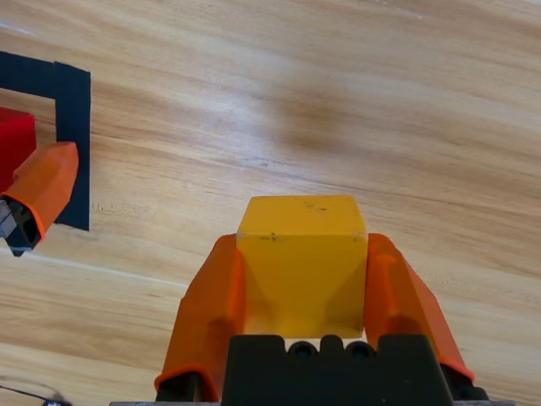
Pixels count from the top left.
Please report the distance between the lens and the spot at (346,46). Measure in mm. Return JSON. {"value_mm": 211}
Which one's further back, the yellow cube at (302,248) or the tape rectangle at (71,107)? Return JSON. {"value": "tape rectangle"}
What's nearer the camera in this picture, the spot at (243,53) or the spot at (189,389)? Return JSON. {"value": "spot at (189,389)"}
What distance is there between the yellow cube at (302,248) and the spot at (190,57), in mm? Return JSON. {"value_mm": 143}
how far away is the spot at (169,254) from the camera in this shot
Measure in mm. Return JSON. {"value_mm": 271}
